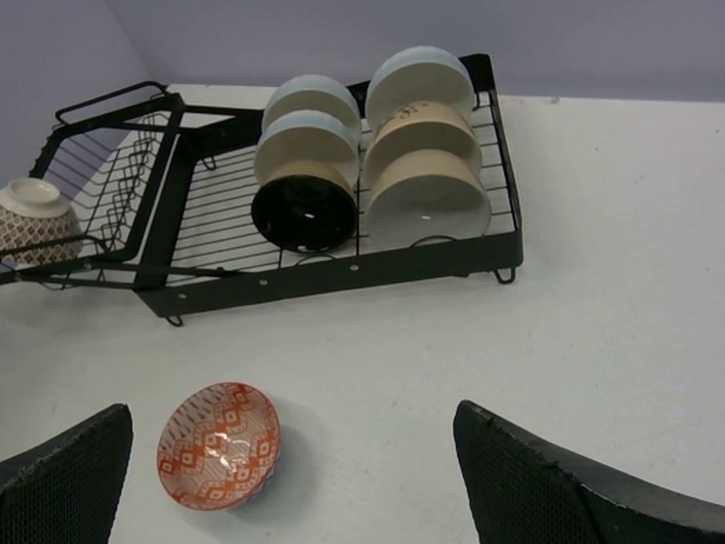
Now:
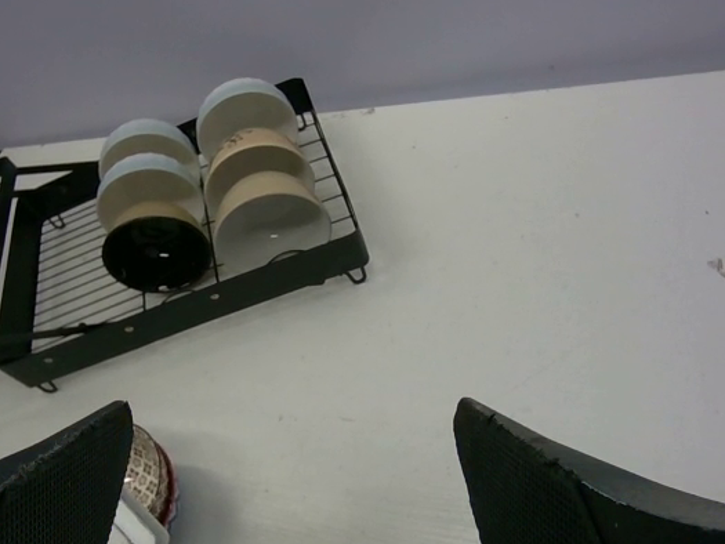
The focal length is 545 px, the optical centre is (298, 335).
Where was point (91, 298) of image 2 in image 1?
[231, 244]
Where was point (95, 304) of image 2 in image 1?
[234, 251]
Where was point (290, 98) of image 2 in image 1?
[472, 75]
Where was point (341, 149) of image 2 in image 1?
[515, 138]
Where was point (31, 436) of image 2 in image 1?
[152, 363]
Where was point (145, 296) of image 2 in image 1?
[282, 252]
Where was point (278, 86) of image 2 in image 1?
[462, 59]
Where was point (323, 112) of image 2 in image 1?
[503, 94]
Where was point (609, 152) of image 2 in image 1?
out of view
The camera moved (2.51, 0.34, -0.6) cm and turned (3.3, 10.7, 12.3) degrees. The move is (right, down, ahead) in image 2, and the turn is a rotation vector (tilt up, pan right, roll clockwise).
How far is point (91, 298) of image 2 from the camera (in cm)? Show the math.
Match in image 1: (231, 244)
Lens distortion: small
Corrected for the turn = (231, 244) rotated by (-3.3, -10.7, -12.3) degrees = (110, 301)
Shift in x = 110 - 91 = 19 px
Pixels from centre = 110 - 298 = -188 px
Depth = (focal length * move right - pixels from centre * move ahead) / shift = (545 * 2.51 - (-188) * (-0.6)) / 19 = (1367.95 - 112.8) / 19 = 1255.15 / 19 = 66.1 cm
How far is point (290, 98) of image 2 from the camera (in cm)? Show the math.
Match in image 1: (472, 75)
Lens distortion: small
Corrected for the turn = (472, 75) rotated by (-3.3, -10.7, -12.3) degrees = (311, 101)
Shift in x = 311 - 290 = 21 px
Pixels from centre = 311 - 298 = 13 px
Depth = (focal length * move right - pixels from centre * move ahead) / shift = (545 * 2.51 - 13 * (-0.6)) / 21 = (1367.95 - (-7.8)) / 21 = 1375.75 / 21 = 65.5 cm
